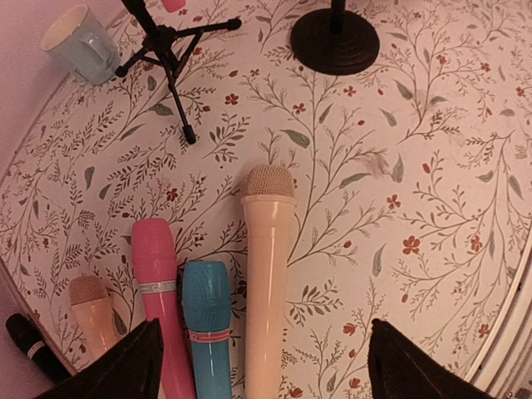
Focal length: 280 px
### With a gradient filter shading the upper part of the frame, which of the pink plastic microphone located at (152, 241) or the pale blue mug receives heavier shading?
The pale blue mug

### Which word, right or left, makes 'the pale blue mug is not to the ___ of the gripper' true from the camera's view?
Right

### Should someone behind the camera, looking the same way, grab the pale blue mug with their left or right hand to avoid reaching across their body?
Left

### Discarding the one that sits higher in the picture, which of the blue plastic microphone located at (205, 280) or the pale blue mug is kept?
The blue plastic microphone

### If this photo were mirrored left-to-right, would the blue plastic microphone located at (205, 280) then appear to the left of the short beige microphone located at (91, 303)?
Yes

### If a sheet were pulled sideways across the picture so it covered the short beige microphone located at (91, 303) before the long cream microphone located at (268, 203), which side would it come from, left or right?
Left

